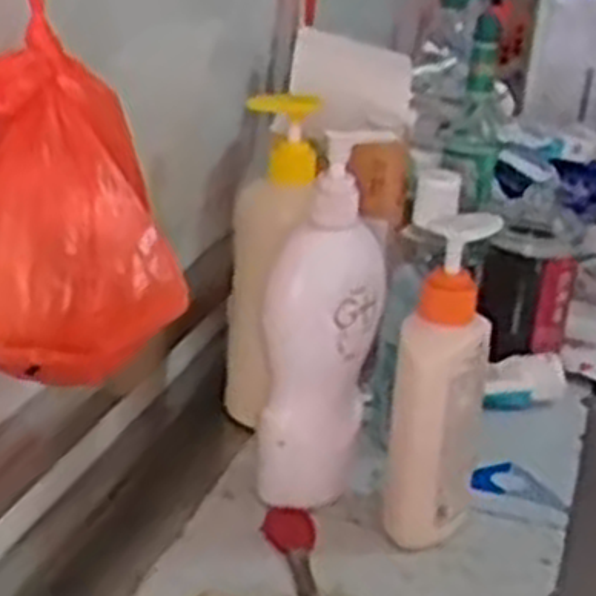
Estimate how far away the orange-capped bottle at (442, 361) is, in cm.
68.1
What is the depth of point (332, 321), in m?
0.669
